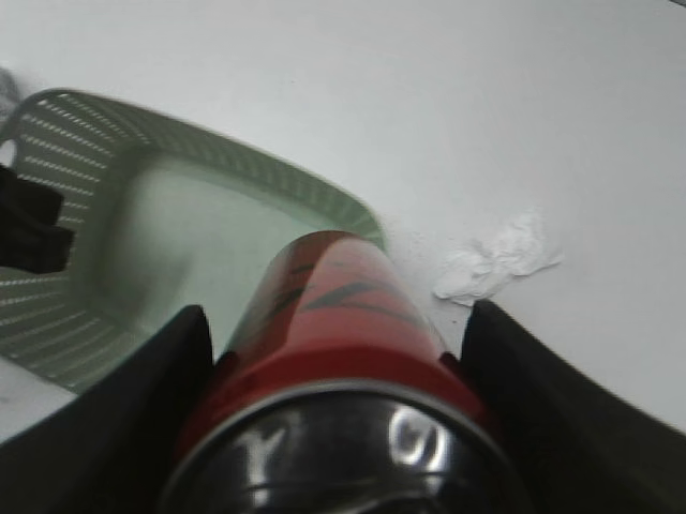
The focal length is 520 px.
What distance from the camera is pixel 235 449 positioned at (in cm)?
7.0

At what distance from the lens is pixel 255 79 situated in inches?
16.06

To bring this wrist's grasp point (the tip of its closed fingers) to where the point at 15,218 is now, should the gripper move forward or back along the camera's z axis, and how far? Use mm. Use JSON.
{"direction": "forward", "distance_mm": 95}

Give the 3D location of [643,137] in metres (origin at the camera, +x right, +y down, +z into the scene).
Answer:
(0.234, -0.079, 0.416)

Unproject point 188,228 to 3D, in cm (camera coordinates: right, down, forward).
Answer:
(-11.8, -0.7, 39.5)

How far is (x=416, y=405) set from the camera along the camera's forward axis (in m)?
0.072

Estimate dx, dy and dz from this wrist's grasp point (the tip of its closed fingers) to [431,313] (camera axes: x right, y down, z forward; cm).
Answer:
(6.6, 3.2, 27.6)

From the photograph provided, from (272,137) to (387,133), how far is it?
0.089 metres

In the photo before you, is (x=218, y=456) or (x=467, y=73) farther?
(x=467, y=73)

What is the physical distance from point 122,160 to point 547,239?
31.1cm

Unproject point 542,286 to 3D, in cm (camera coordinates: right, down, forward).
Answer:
(15.1, 3.7, 40.2)

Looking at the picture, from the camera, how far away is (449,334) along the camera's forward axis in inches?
15.60

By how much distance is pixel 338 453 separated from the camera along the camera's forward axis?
7.0cm

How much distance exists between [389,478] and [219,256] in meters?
0.341

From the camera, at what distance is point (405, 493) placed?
6.9cm

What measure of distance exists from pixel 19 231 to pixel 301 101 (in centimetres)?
23.9

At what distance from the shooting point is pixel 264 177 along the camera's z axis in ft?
1.261

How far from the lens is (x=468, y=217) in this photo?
1.327ft

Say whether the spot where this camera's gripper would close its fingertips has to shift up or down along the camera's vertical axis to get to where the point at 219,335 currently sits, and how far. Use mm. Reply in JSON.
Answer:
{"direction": "down", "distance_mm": 47}

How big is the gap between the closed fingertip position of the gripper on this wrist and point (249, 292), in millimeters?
281

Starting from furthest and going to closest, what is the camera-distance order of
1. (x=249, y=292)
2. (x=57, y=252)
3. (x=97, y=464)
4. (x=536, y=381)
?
1. (x=249, y=292)
2. (x=57, y=252)
3. (x=536, y=381)
4. (x=97, y=464)

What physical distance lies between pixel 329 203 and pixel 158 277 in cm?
13.9

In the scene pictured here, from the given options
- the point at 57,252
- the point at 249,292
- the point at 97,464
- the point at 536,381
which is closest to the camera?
the point at 97,464

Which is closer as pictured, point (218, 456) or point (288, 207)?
point (218, 456)

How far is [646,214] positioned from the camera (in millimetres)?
411

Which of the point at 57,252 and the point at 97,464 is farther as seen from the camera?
the point at 57,252

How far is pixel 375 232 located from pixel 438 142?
8.7cm
